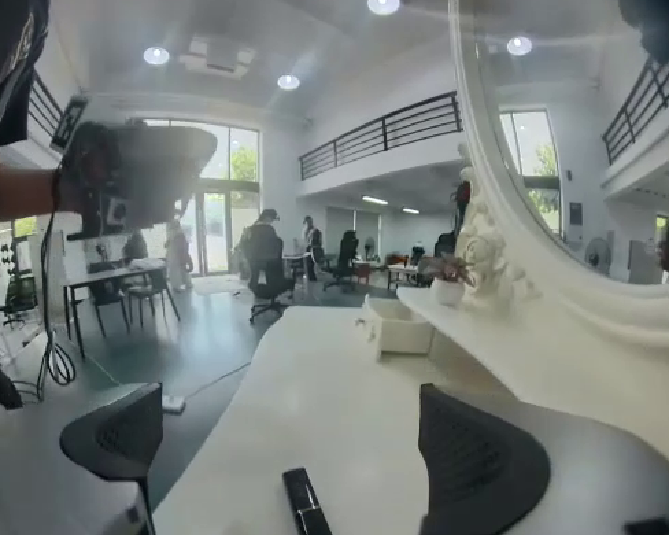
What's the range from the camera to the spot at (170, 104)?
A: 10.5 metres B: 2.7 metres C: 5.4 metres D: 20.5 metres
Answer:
C
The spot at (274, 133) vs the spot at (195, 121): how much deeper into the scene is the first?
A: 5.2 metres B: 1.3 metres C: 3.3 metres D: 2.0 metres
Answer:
D
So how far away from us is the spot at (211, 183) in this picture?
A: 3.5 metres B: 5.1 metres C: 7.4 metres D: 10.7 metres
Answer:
C
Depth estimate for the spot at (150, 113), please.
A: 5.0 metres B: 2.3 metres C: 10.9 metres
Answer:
A
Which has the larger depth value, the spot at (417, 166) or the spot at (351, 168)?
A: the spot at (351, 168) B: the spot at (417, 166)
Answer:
A
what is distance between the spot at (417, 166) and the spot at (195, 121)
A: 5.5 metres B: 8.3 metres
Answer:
B
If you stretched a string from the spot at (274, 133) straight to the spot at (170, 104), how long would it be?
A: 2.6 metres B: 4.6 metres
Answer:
B
